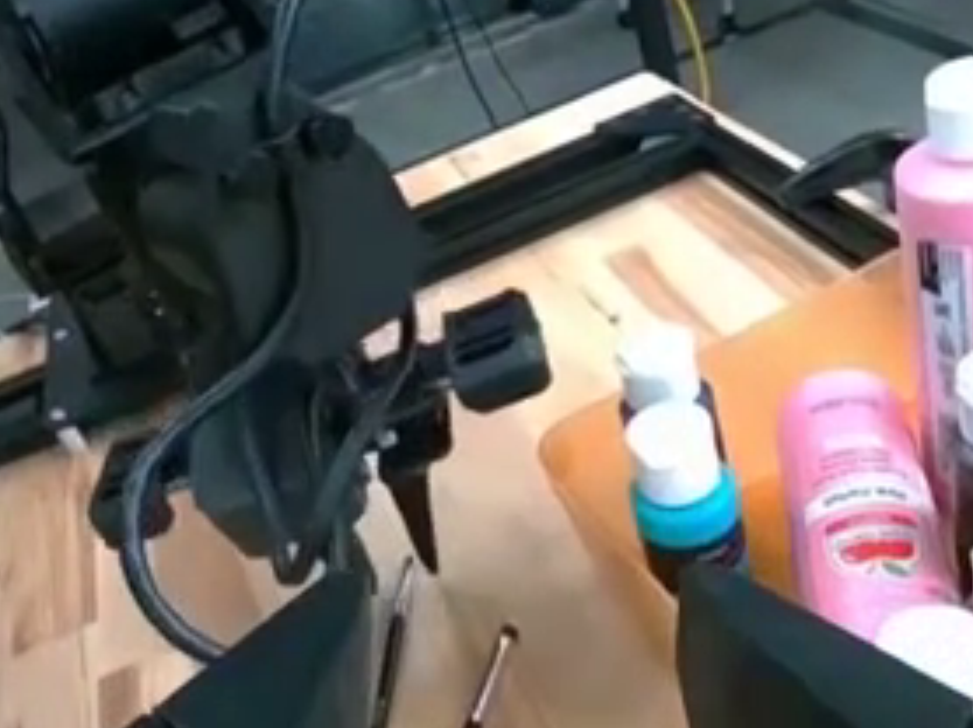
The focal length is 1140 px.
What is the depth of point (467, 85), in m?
3.303
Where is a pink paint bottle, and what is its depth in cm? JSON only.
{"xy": [859, 502], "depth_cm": 37.1}
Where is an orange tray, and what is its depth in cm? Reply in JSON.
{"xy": [845, 327], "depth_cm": 44.5}
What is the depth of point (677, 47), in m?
2.537
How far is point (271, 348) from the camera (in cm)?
31.6
